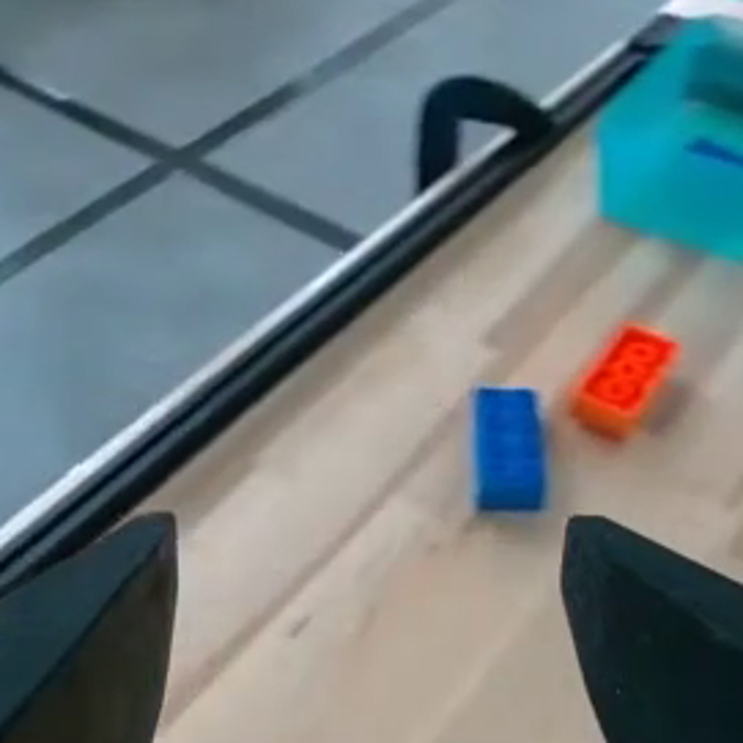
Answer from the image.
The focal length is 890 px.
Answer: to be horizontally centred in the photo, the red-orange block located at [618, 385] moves left.
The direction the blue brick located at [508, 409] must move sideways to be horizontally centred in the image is left.
